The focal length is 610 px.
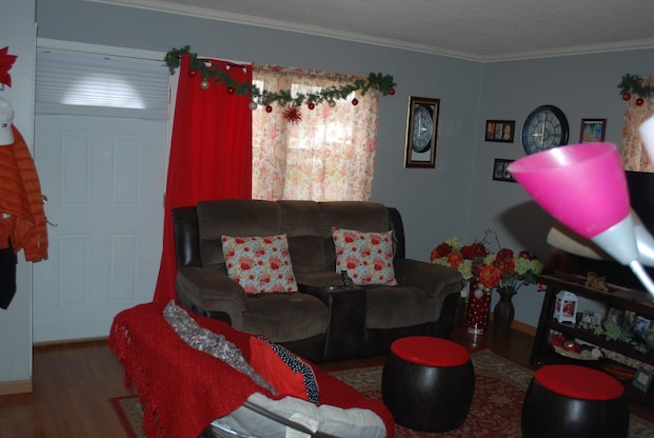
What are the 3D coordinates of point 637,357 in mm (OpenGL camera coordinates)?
(2023, -902, -3978)

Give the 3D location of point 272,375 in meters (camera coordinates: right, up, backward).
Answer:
(-0.20, -0.57, -2.24)

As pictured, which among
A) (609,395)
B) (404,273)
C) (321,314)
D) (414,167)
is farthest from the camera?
(414,167)

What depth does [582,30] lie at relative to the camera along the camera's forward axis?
4328 millimetres

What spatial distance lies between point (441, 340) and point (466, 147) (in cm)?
288

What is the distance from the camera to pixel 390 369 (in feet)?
11.0

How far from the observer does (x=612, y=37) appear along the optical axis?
4530 millimetres

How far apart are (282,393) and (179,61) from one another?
3073mm

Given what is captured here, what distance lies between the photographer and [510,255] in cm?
510

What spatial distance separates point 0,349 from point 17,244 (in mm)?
598

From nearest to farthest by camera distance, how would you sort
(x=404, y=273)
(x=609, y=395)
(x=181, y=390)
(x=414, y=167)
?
(x=181, y=390), (x=609, y=395), (x=404, y=273), (x=414, y=167)

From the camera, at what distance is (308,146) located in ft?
17.0

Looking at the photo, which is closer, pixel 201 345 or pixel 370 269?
pixel 201 345

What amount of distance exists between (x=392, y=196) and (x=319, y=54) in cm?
146

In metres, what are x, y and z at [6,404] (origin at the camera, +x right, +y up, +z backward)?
(-1.75, -1.02, -3.35)

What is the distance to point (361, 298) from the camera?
13.8 feet

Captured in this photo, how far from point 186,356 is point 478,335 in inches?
144

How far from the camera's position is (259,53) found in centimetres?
485

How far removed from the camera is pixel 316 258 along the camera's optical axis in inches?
184

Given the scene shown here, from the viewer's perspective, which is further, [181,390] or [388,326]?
[388,326]

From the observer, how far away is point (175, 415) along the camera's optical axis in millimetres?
1962

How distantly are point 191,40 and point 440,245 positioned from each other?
2.68 m
